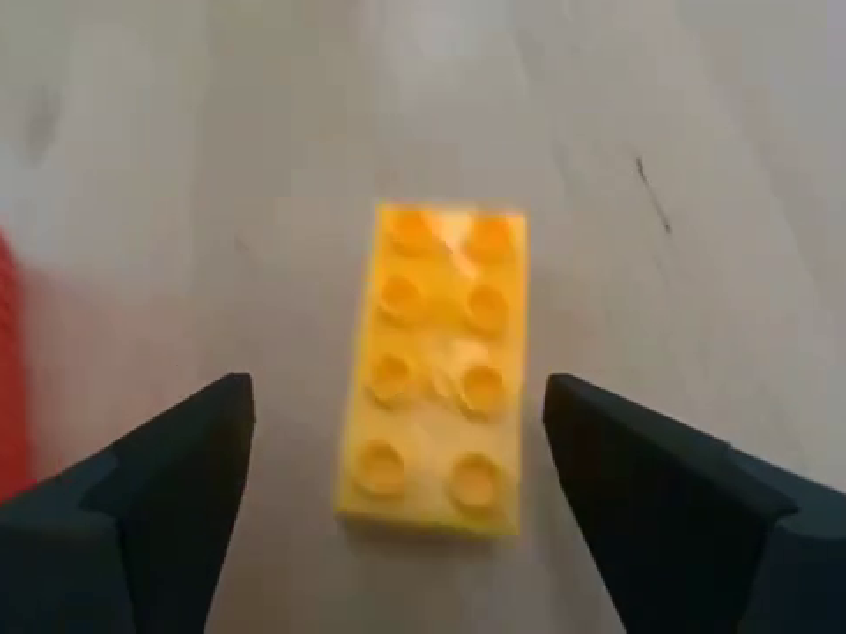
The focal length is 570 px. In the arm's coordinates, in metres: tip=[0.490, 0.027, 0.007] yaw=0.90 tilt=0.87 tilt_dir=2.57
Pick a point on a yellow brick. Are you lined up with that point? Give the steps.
Yellow brick: at (436, 388)
Going straight down, the gripper lands at: (400, 409)
Error right in the picture ≈ 0.007 m
Error up in the picture ≈ 0.001 m
Picture right, in the arm's axes = (cos(yaw), sin(yaw)) = (cos(0.90), sin(0.90)) = (0.622, 0.783)
Picture up, in the arm's axes = (-sin(yaw), cos(yaw)) = (-0.783, 0.622)
Move = error right × picture right + error up × picture up = 0.007 × (0.622, 0.783) + 0.001 × (-0.783, 0.622) = (0.004, 0.006) m
Target = tip + move = (0.490, 0.027) + (0.004, 0.006) = (0.494, 0.033) m
Length of the move = √(0.004² + 0.006²) = 0.007 m
Lined up (within 0.02 m)? 0.007 < 0.02, so yes
